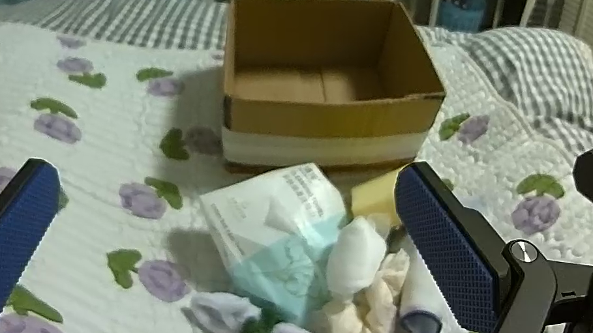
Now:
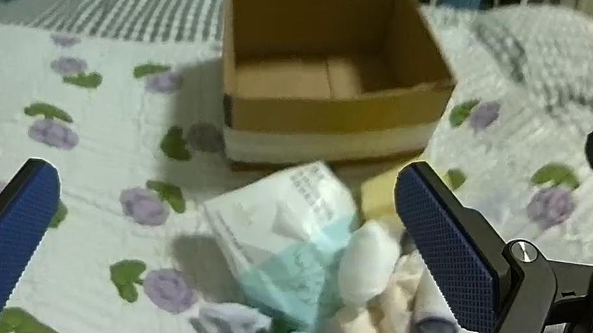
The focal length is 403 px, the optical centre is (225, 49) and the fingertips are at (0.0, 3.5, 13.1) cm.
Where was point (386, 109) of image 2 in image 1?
[377, 116]
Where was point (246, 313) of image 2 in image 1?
[236, 303]
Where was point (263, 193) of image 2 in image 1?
[257, 189]
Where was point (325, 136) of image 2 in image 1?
[317, 141]
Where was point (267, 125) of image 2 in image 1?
[264, 128]
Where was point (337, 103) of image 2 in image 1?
[331, 108]
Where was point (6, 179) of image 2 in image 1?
[9, 171]
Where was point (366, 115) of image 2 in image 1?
[358, 121]
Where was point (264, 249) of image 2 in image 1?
[256, 241]
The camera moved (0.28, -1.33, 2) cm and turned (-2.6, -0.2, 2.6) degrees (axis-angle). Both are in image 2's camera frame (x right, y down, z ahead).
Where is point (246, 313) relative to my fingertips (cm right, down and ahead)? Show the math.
Match in image 1: (236, 303)
Lens distortion: too large to triangulate
Depth by eye ≈ 23.4 cm
Right of the camera ≈ 1.5 cm
Down from the camera ≈ 18.2 cm
From the fingertips = (right, down, depth) - fingertips = (1.5, 18.2, 23.4) - (0.0, 3.5, 13.1) = (1.5, 14.7, 10.3) cm
Between the fingers? no
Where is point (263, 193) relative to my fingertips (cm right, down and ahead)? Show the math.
Match in image 1: (257, 189)
Lens distortion: small
With the camera's turn undone = (257, 189) rotated by (2.6, 0.2, -2.6) degrees = (264, 167)
Parallax in y = 167 - 193 = -26 px
Pixels from centre = 167 - 49 = 118 px
Depth = (focal length * move down - pixels from centre * move ahead) / parallax = (403 * (-1.33) - 118 * 2) / (-26) = (-535.99 - 236) / (-26) = -771.99 / (-26) = 29.7 cm
Right of the camera ≈ 3.0 cm
Down from the camera ≈ 11.1 cm
From the fingertips = (right, down, depth) - fingertips = (3.0, 11.1, 29.7) - (0.0, 3.5, 13.1) = (3.0, 7.6, 16.6) cm
Between the fingers? no
